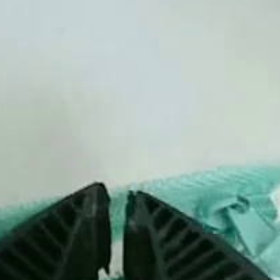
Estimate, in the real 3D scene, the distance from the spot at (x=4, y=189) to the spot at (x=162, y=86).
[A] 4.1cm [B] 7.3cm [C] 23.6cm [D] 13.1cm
D
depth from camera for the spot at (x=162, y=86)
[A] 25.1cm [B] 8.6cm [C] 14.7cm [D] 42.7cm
D
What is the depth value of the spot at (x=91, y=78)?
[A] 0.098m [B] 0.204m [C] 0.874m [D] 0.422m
D
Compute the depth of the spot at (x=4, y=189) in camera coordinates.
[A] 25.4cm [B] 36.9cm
B
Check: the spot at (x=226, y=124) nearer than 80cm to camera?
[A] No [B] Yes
B
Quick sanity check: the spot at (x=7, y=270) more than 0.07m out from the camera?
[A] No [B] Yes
B
